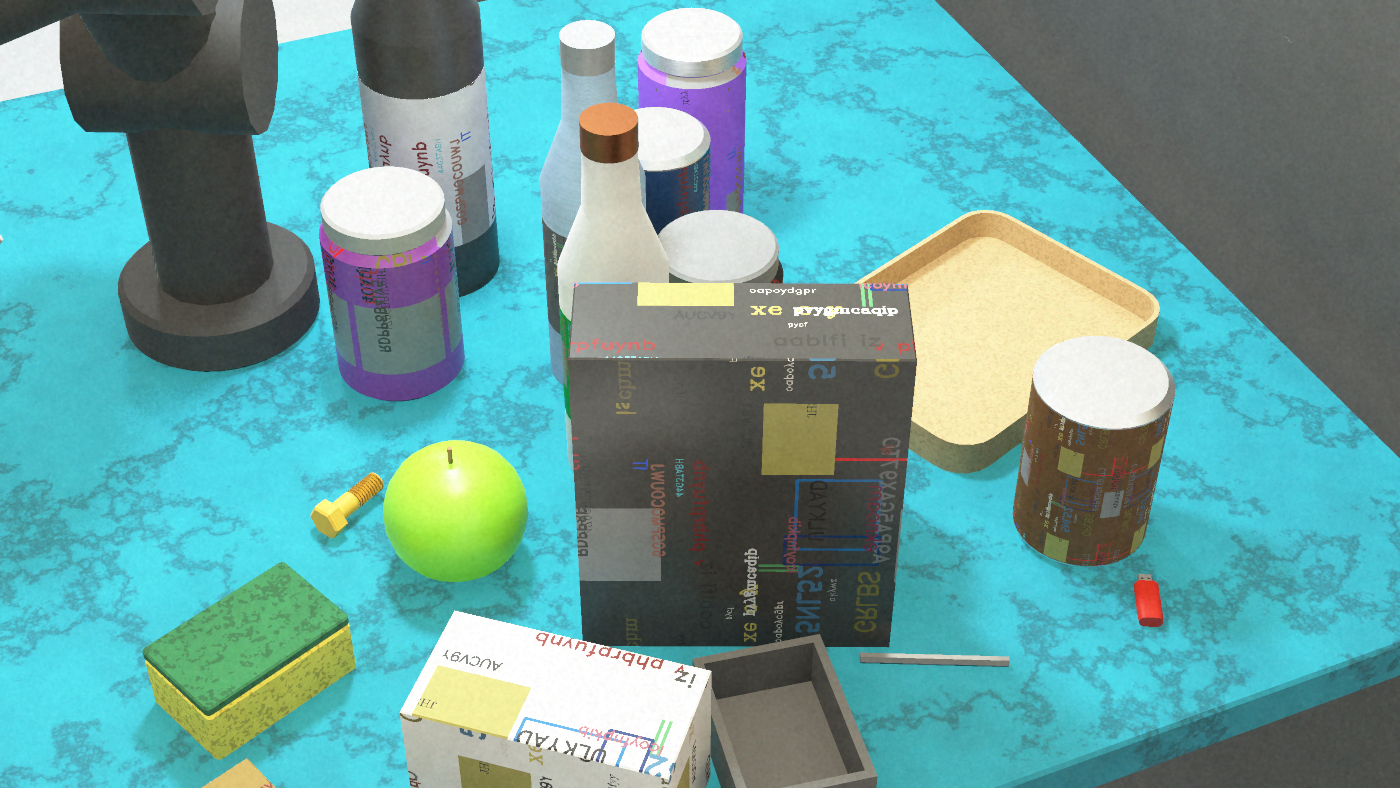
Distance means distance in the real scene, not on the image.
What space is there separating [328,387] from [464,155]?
0.533 ft

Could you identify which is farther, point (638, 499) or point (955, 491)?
point (955, 491)

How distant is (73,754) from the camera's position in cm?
99.4

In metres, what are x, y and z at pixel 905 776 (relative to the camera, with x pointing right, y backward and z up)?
(0.101, -0.986, -0.189)

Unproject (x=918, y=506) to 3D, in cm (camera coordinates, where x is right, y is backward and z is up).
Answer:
(12.4, -113.0, -6.4)

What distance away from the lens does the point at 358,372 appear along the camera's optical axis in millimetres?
1181

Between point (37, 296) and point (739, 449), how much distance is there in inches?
21.62

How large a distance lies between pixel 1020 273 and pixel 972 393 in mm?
126

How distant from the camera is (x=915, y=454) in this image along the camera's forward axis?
1.16 metres

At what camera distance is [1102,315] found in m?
1.25

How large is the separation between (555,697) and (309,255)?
1.438ft

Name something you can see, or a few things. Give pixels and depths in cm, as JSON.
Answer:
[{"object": "plug", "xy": [1148, 601], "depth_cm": 106.5}, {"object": "can", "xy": [1092, 450], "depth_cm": 103.3}]

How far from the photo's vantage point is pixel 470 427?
1179 mm

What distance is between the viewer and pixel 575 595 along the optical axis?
1.08m

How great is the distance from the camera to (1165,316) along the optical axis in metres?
1.26

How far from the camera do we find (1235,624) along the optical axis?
106.3 cm

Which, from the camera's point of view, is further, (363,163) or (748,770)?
(363,163)

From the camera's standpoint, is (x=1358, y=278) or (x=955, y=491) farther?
(x=1358, y=278)
